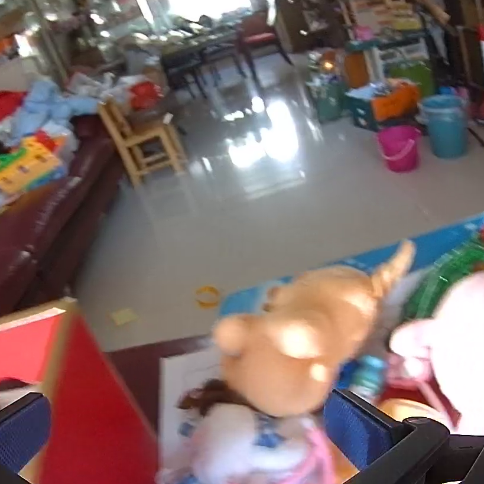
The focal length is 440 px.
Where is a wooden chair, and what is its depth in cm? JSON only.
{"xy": [142, 137], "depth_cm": 261.6}
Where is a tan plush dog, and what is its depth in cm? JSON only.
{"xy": [308, 326], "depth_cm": 35.4}
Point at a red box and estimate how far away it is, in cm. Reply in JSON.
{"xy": [89, 391], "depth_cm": 31.9}
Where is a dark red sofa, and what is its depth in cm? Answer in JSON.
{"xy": [6, 270], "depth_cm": 140.3}
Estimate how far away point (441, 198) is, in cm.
149.0
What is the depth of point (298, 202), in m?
1.89
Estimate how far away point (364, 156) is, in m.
2.02
